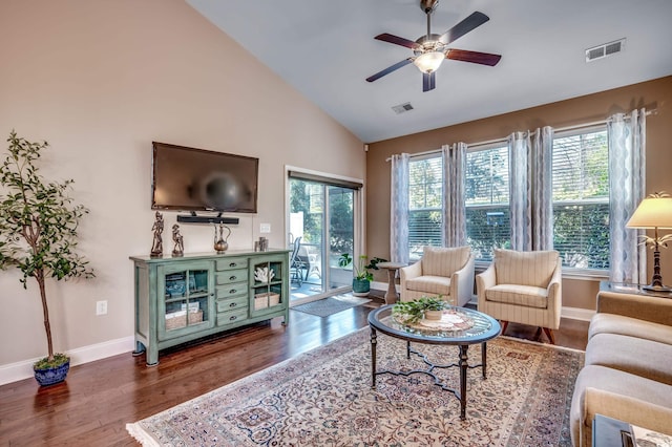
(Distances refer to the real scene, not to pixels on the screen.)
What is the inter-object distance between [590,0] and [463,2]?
1.01 meters

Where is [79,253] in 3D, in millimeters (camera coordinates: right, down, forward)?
(-2215, 258, 2758)

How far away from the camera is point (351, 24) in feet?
10.7

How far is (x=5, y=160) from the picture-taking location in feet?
7.96

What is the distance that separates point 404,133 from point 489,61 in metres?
2.81

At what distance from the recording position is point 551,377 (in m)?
2.43

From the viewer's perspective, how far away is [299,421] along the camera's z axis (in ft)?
6.33

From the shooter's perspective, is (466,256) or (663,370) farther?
(466,256)

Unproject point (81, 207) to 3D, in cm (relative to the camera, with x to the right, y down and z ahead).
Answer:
(-219, -14, 275)

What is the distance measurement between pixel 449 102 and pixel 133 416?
15.3 feet

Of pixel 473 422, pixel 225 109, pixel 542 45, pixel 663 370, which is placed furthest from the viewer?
pixel 225 109

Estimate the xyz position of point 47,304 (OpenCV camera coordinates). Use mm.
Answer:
(-2360, 666, 2617)

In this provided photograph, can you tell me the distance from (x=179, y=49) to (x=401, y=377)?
12.5 ft

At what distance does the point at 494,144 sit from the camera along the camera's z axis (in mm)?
4500

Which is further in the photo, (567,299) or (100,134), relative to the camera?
(567,299)

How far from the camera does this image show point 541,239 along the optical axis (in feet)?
13.3

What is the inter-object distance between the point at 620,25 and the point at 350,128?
3492 millimetres

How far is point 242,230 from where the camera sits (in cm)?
393

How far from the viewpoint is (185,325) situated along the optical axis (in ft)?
9.77

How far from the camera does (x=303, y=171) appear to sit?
15.4 ft

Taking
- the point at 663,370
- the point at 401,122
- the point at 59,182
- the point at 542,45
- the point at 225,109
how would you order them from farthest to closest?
the point at 401,122
the point at 225,109
the point at 542,45
the point at 59,182
the point at 663,370

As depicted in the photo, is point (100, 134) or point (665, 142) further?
point (665, 142)

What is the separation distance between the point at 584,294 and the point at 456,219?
1.75 meters
